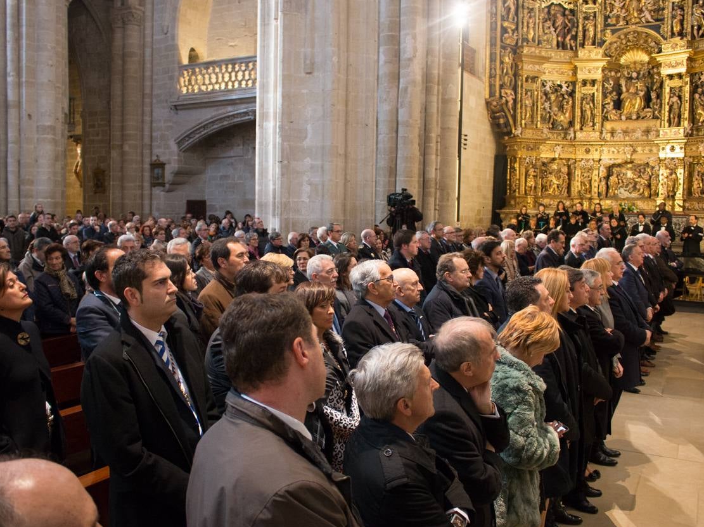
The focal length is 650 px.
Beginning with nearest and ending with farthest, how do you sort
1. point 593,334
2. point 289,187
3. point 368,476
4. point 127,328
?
point 368,476 < point 127,328 < point 593,334 < point 289,187

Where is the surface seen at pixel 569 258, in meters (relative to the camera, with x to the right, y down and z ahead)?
(3.09, -0.07, 9.27)

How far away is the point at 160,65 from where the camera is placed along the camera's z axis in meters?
20.2

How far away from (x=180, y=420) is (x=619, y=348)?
3651mm

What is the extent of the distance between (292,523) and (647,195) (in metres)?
20.5

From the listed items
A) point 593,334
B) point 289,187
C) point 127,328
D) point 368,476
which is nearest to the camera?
point 368,476

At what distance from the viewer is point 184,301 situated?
4353 mm

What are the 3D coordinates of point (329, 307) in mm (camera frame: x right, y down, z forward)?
(-123, 237, 3472)

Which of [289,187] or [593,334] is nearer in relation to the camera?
[593,334]

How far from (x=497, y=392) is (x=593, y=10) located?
20181 mm

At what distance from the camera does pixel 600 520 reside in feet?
14.8

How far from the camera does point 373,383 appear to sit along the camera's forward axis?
2.40m

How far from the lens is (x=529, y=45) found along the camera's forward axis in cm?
2005

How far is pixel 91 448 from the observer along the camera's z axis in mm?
3590

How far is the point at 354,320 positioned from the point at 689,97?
18602mm

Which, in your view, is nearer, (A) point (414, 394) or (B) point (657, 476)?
(A) point (414, 394)

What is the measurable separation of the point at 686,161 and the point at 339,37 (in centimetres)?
1307

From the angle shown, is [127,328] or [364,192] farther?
[364,192]

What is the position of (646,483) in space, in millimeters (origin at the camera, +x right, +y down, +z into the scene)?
(2282, 1709, 5076)

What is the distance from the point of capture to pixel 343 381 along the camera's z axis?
321 cm

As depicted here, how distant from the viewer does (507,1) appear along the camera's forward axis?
19.4m

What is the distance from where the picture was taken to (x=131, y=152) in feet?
66.2

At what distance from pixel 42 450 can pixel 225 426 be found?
5.61 ft
